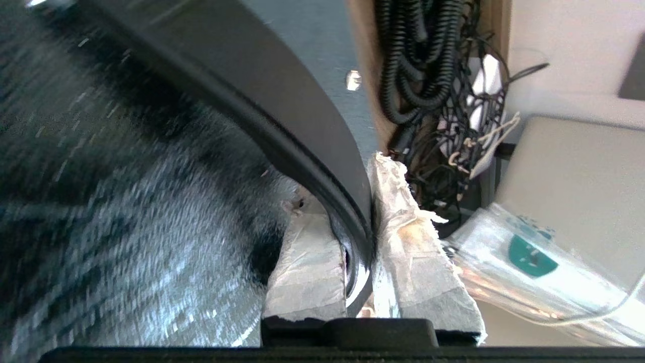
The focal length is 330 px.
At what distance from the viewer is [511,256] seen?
57.8 cm
